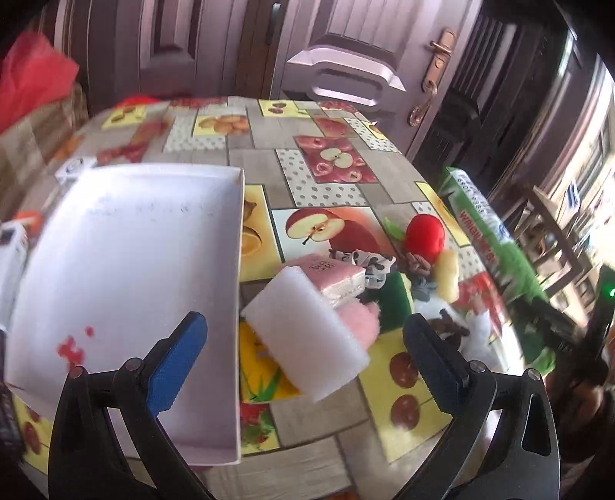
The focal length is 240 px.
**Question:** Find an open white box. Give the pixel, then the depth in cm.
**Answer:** <115, 269>, 19.5cm

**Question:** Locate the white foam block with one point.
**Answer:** <308, 339>

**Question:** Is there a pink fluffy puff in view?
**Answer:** Yes.

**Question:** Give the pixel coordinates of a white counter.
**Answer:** I can't spot any white counter.

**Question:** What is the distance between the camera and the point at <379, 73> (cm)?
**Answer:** 71.7cm.

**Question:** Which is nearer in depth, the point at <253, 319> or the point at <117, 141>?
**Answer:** The point at <253, 319>.

